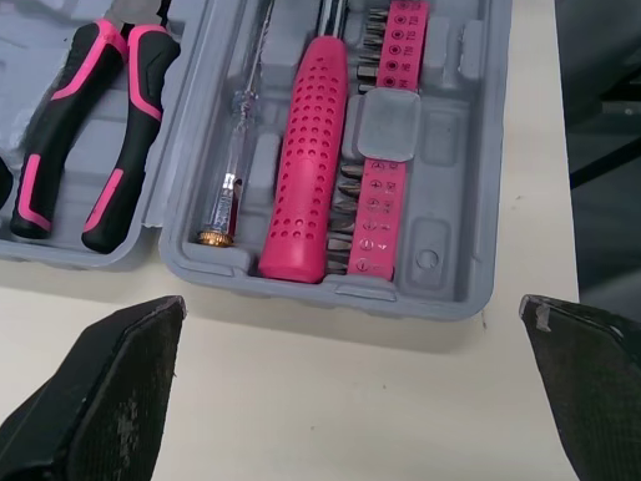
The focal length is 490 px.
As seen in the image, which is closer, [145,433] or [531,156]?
[145,433]

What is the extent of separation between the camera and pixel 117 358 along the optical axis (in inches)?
2.65

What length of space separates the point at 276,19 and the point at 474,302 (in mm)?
142

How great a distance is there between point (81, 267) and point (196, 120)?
70mm

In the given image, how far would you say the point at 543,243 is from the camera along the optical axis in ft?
0.625

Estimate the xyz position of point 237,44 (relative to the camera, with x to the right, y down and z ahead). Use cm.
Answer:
(-3.5, -8.2, 20.7)

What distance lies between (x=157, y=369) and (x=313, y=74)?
147 millimetres

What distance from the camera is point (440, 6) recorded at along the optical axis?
216mm

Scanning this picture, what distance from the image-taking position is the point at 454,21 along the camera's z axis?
0.211 metres

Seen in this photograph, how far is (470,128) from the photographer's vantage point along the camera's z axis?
0.198 metres

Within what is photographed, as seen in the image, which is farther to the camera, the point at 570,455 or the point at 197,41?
the point at 197,41

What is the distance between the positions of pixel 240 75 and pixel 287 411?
0.439 ft

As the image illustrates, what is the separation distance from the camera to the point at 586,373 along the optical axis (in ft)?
0.257

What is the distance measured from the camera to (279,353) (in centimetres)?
17.9

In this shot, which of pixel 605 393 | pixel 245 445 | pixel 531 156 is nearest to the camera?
pixel 605 393

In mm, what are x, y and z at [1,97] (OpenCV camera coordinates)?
(-141, -63, 216)

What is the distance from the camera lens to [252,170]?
193mm
